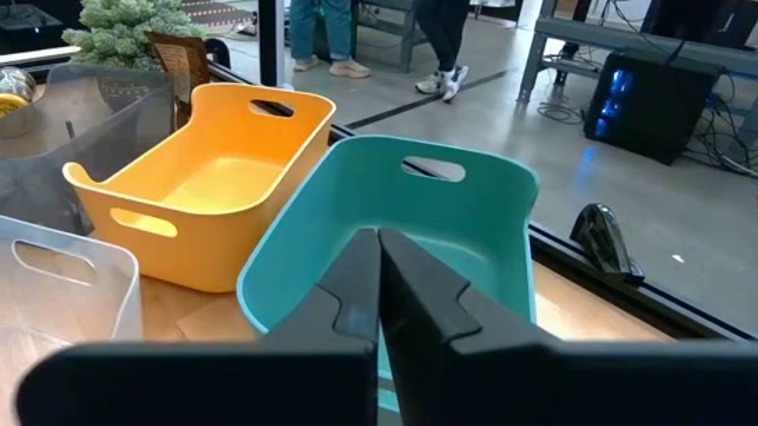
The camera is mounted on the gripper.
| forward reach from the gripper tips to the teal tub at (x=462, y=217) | 23 centimetres |
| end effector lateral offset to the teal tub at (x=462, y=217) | right: 9 centimetres |
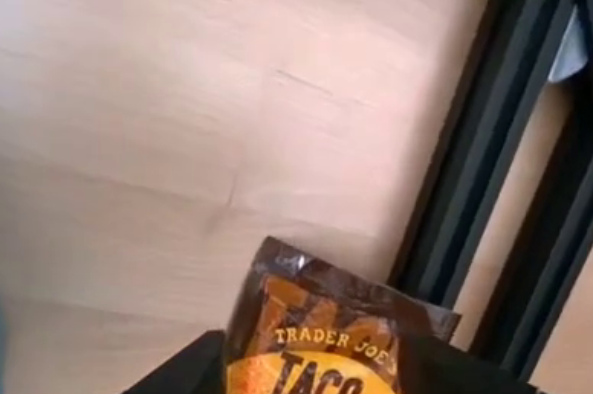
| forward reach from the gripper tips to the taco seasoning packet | 7 centimetres |
